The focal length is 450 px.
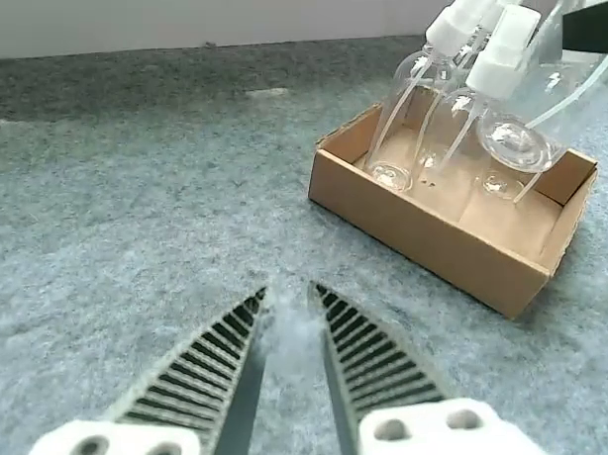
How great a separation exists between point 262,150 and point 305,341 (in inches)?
9.86

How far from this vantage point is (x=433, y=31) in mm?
264

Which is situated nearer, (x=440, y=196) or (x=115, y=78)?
(x=440, y=196)

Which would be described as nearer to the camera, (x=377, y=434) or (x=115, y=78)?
(x=377, y=434)

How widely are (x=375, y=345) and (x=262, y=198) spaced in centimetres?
21.6

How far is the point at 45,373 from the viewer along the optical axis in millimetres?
200

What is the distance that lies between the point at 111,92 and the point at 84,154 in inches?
3.38

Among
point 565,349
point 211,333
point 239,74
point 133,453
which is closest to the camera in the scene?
point 133,453

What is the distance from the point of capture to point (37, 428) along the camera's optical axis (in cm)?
18.3

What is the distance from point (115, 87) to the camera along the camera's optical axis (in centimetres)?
37.6

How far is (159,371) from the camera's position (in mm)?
94

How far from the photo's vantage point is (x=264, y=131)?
1.204 ft

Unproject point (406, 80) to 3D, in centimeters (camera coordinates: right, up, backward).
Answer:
(6.6, 9.5, -29.0)

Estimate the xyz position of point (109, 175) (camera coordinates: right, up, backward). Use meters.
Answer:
(-0.130, 0.035, -0.299)

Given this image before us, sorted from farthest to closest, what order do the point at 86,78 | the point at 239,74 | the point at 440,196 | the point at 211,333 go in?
the point at 239,74 > the point at 86,78 > the point at 440,196 > the point at 211,333

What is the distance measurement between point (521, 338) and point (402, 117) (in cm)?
17.0

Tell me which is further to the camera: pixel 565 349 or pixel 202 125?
pixel 202 125

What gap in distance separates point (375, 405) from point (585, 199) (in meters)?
0.28

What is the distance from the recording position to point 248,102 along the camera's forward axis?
394mm

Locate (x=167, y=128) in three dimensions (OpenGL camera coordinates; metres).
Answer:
(-0.106, 0.077, -0.347)

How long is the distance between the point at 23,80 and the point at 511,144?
1.203ft

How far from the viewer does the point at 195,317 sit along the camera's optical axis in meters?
0.23

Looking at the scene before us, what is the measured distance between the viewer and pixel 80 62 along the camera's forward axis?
395 millimetres
